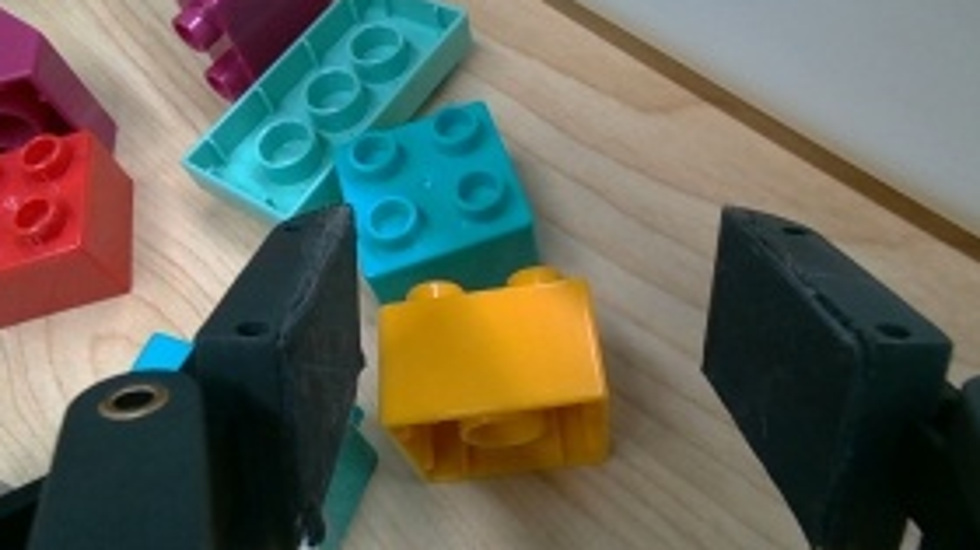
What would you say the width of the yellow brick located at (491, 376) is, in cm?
3.2 centimeters.
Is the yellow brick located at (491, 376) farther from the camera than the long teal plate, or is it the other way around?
The long teal plate.
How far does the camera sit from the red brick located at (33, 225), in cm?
15.2 centimeters.
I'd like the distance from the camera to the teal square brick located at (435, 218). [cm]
13.6 centimeters.
